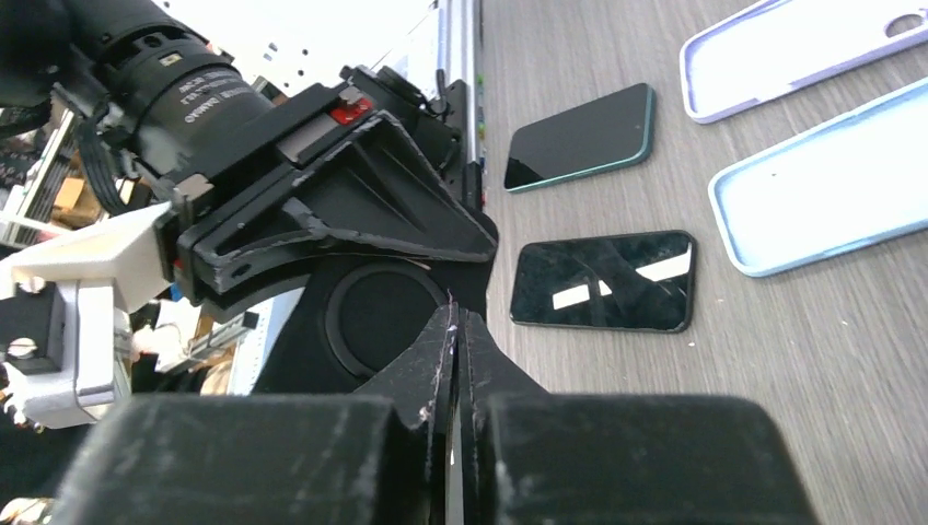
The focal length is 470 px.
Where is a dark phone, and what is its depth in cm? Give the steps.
Position in the image: (610, 283)
Edge pixels: (600, 328), (604, 237)
Size in the image = √((604 − 600)² + (328 − 237)²) = 91 px
Physical size ≈ 6.9 cm
Depth = focal length × physical size ÷ size in the image = 470 × 6.9 ÷ 91 = 35.6 cm
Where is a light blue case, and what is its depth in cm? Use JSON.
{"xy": [826, 196], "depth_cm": 26.6}
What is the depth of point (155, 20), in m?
0.181
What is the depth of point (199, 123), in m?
0.173
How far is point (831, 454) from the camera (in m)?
0.232
